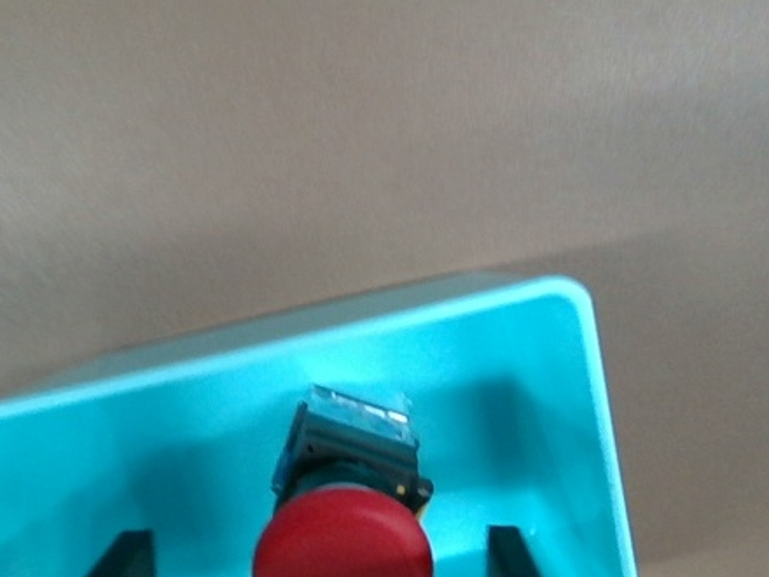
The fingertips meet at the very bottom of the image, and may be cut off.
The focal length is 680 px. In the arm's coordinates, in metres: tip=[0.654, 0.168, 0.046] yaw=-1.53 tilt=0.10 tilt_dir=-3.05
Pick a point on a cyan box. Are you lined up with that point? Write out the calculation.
Cyan box: at (535, 394)
Going straight down, the gripper lands at: (323, 554)
Gap right in the picture ≈ 0.060 m
Gap up in the picture ≈ 0.028 m
Picture right, in the arm's axes = (cos(yaw), sin(yaw)) = (cos(-1.53), sin(-1.53)) = (0.041, -0.999)
Picture up, in the arm's axes = (-sin(yaw), cos(yaw)) = (0.999, 0.041)
Move = gap right × picture right + gap up × picture up = 0.060 × (0.041, -0.999) + 0.028 × (0.999, 0.041) = (0.030, -0.059) m
Goal = tip + move = (0.654, 0.168) + (0.030, -0.059) = (0.684, 0.109) m
Distance to move = √(0.030² + (-0.059)²) = 0.066 m
Lined up (within 0.02 m)? 0.066 ≥ 0.02, so no
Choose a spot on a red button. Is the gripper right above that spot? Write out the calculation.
Red button: at (341, 570)
Going straight down, the gripper lands at: (323, 554)
Gap right in the picture ≈ 0.005 m
Gap up in the picture ≈ 0.011 m (measured in the arm's xy plane; from this camera angle, the point appears below the landing spot)
Picture right, in the arm's axes = (cos(yaw), sin(yaw)) = (cos(-1.53), sin(-1.53)) = (0.041, -0.999)
Picture up, in the arm's axes = (-sin(yaw), cos(yaw)) = (0.999, 0.041)
Move = gap right × picture right + gap up × picture up = 0.005 × (0.041, -0.999) + 0.011 × (0.999, 0.041) = (0.011, -0.005) m
Goal = tip + move = (0.654, 0.168) + (0.011, -0.005) = (0.665, 0.163) m
Distance to move = √(0.011² + (-0.005)²) = 0.012 m
Lined up (within 0.02 m)? 0.012 < 0.02, so yes
